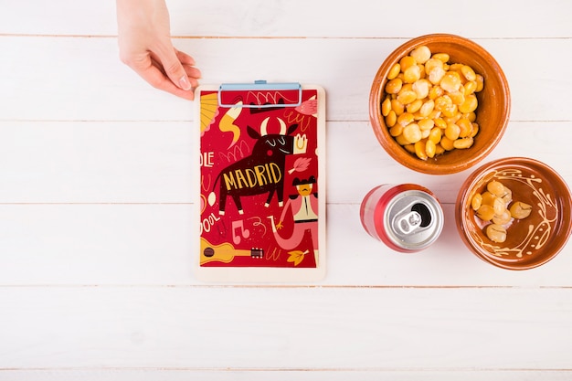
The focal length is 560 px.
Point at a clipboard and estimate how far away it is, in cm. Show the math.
Position in the image: (260, 183)
Edges: (260, 80), (260, 281)
Apparent size = 281 − 80 = 201 px
Physical size ≈ 24.0 cm
Depth = focal length × physical size ÷ apparent size = 560 × 24.0 ÷ 201 = 66.9 cm
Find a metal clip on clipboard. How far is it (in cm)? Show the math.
Position in the image: (259, 89)
Edges: (218, 93), (301, 91)
Apparent size = √((301 − 218)² + (93 − 91)²) = 83 px
Physical size ≈ 9.8 cm
Depth = focal length × physical size ÷ apparent size = 560 × 9.8 ÷ 83 = 66.1 cm
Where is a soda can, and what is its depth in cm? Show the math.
Position in the image: (402, 216)
Edges: (361, 206), (442, 227)
Apparent size = √((442 − 361)² + (227 − 206)²) = 84 px
Physical size ≈ 8.8 cm
Depth = focal length × physical size ÷ apparent size = 560 × 8.8 ÷ 84 = 58.7 cm
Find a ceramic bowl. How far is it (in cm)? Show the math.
Position in the image: (484, 111)
Edges: (395, 158), (493, 59)
Apparent size = √((493 − 395)² + (158 − 59)²) = 139 px
Physical size ≈ 14.9 cm
Depth = focal length × physical size ÷ apparent size = 560 × 14.9 ÷ 139 = 60.0 cm
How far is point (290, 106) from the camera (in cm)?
66.3
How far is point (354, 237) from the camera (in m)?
0.669
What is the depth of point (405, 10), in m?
0.670
